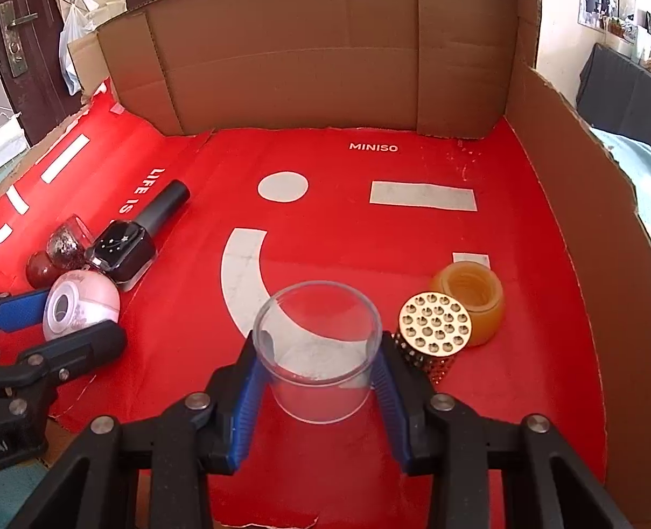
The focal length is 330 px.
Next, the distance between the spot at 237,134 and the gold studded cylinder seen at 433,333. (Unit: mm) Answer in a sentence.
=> The segment joining the spot at 237,134 and the gold studded cylinder seen at 433,333 has a length of 229 mm.
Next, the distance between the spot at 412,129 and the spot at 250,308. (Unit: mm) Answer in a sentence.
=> The segment joining the spot at 412,129 and the spot at 250,308 has a length of 182 mm.
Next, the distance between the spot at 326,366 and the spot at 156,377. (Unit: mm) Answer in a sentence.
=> The segment joining the spot at 326,366 and the spot at 156,377 has a length of 76 mm.
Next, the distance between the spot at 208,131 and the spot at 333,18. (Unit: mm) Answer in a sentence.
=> The segment joining the spot at 208,131 and the spot at 333,18 has a length of 151 mm.
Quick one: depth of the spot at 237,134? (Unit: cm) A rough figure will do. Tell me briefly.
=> The depth of the spot at 237,134 is 26 cm.
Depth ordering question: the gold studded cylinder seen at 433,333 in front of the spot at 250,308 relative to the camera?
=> yes
